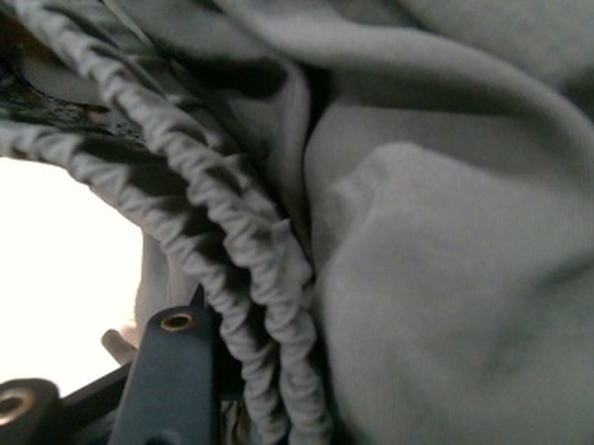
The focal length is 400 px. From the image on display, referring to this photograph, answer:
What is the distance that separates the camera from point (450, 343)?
0.06 meters

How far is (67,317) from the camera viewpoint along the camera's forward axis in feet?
0.46

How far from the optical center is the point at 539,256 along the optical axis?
0.173 feet

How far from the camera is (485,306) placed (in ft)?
0.18

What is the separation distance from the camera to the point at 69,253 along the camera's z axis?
0.15 m

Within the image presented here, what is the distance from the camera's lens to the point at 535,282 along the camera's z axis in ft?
0.17

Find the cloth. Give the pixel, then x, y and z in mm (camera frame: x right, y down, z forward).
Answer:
(463,279), at (23, 8, 55)

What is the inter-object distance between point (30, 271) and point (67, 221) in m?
0.02

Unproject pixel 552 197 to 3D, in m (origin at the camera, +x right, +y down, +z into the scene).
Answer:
(0.034, -0.003, 0.053)

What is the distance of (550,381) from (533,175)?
0.03m

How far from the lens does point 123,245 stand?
0.15 metres

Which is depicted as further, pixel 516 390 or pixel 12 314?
pixel 12 314

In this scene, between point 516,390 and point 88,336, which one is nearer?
point 516,390

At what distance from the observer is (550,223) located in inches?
2.07

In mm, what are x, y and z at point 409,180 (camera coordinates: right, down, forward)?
(16, -6, 58)

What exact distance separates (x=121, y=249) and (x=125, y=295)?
0.058 feet

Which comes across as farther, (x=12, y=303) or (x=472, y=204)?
(x=12, y=303)
